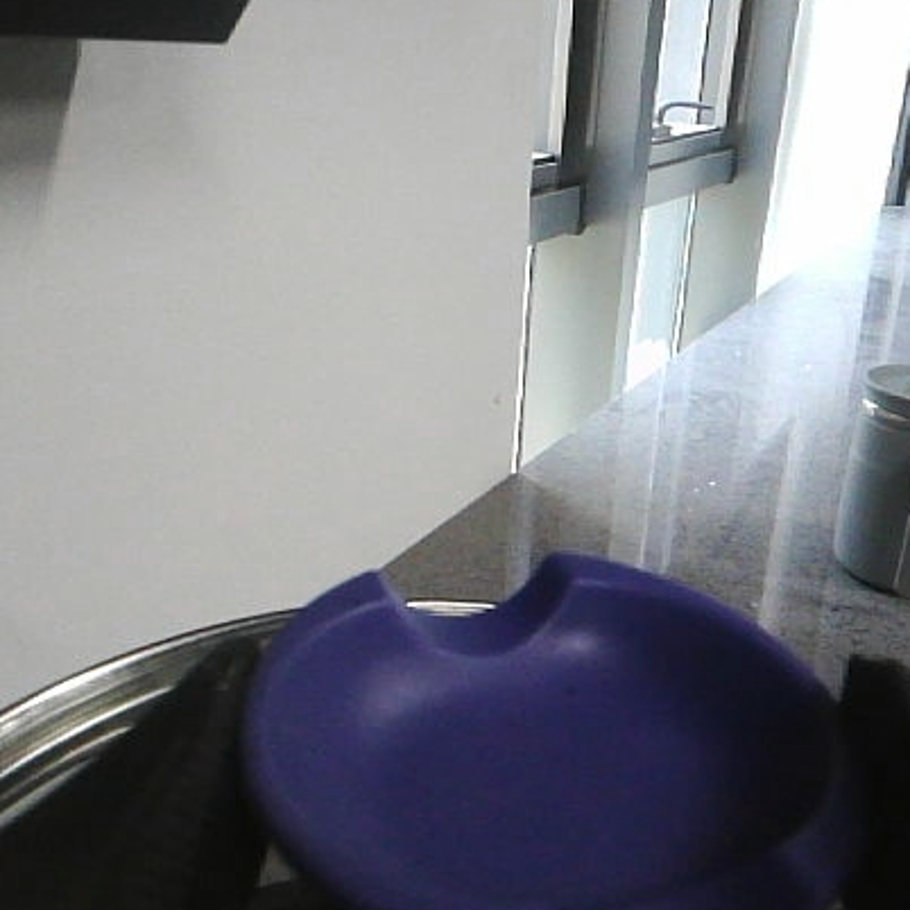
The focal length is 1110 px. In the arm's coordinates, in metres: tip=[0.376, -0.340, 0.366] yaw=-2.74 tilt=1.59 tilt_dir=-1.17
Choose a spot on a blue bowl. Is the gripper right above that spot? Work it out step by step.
Blue bowl: pixel (585, 788)
Going straight down, the gripper lands at: (559, 726)
Offset right in the picture ≈ 0.002 m
Offset up in the picture ≈ -0.015 m
Picture right, in the arm's axes = (cos(yaw), sin(yaw)) = (cos(-2.74), sin(-2.74)) = (-0.920, -0.391)
Picture up, in the arm's axes = (-sin(yaw), cos(yaw)) = (0.391, -0.920)
Move = offset right × picture right + offset up × picture up = 0.002 × (-0.920, -0.391) + (-0.015) × (0.391, -0.920) = (-0.008, 0.013) m
Target = tip + move = (0.376, -0.340) + (-0.008, 0.013) = (0.368, -0.327) m
Distance to move = √((-0.008)² + 0.013²) = 0.015 m
Lined up (within 0.02 m)? 0.015 < 0.02, so yes
